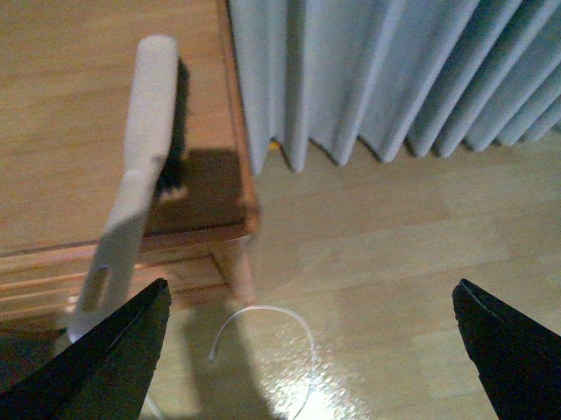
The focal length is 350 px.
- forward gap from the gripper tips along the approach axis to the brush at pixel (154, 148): 22.4 centimeters
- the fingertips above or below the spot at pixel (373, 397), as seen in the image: Above
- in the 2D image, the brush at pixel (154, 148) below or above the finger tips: Above
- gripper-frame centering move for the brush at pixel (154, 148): Left by 12.2 centimeters, then down by 3.5 centimeters
